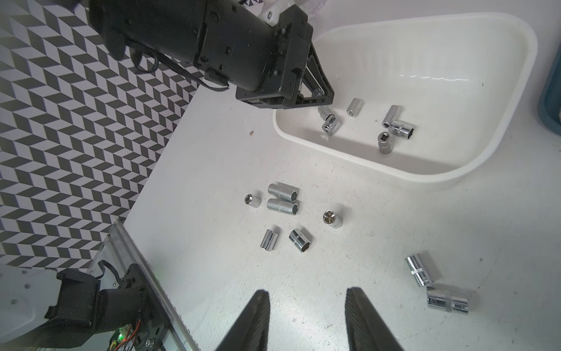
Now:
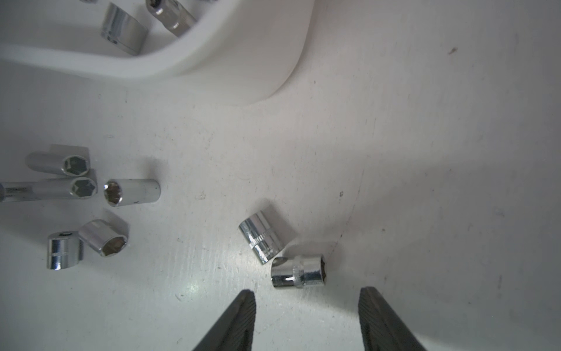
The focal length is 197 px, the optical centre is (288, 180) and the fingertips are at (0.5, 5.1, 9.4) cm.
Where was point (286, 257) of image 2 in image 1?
[435, 288]
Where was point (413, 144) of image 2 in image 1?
[541, 242]
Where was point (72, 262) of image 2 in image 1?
[269, 249]
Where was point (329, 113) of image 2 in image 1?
[476, 209]
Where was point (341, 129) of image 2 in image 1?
[484, 220]
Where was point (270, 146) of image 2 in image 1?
[428, 217]
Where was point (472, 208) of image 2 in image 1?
out of view
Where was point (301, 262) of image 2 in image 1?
[451, 295]
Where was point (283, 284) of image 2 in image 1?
[436, 306]
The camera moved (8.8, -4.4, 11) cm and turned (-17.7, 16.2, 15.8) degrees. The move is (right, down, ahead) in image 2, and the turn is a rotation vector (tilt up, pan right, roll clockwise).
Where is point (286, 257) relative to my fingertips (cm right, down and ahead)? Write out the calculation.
In image 1: (435, 288)
Lens distortion: small
With the camera's turn undone = (435, 288) rotated by (17.7, -16.2, -15.8) degrees = (365, 182)
Shift in x = 365 − 286 = 79 px
Pixels from centre = 365 − 288 = 77 px
Depth = (focal length × move right − pixels from centre × move ahead) ÷ shift = (197 × 8.8 − 77 × 11) ÷ 79 = (1733.6 − 847) ÷ 79 = 886.6 ÷ 79 = 11.2 cm
Right of the camera ≈ -0.1 cm
Down from the camera ≈ 4.1 cm
From the fingertips = (right, down, depth) − fingertips = (-0.1, 4.1, 11.2) − (0.5, 5.1, 9.4) = (-0.6, -1.0, 1.8) cm
Between the fingers? no
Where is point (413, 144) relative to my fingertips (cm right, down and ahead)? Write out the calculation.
In image 1: (541, 242)
Lens distortion: small, but non-square pixels can throw off triangulation
Depth ≈ 10.0 cm
Right of the camera = (x − centre x) × depth ÷ focal length = (413 − 288) × 10.0 ÷ 197 = 6.3 cm
Down from the camera = (y − centre y) × depth ÷ focal length = (144 − 180) × 10.0 ÷ 197 = -1.8 cm
From the fingertips = (right, down, depth) − fingertips = (6.3, -1.8, 10.0) − (0.5, 5.1, 9.4) = (5.8, -6.9, 0.6) cm
Between the fingers? no
